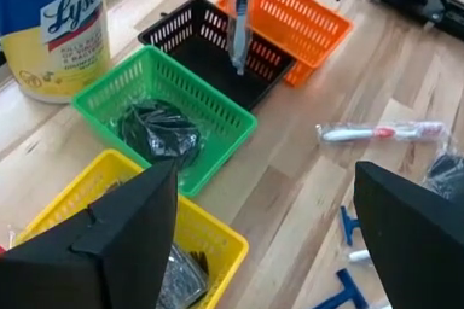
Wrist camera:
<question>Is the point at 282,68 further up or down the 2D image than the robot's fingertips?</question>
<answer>up</answer>
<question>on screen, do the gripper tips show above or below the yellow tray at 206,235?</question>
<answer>above</answer>
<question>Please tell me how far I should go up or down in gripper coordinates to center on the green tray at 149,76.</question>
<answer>58 millimetres down</answer>
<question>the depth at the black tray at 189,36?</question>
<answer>around 534 millimetres</answer>
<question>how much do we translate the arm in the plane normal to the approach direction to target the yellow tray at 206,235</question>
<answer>34 millimetres left, 165 millimetres down</answer>
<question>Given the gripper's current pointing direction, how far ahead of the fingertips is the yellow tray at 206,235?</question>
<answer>around 197 millimetres</answer>
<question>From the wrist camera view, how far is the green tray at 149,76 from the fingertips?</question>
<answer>around 375 millimetres</answer>
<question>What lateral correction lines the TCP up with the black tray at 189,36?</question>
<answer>69 millimetres left</answer>
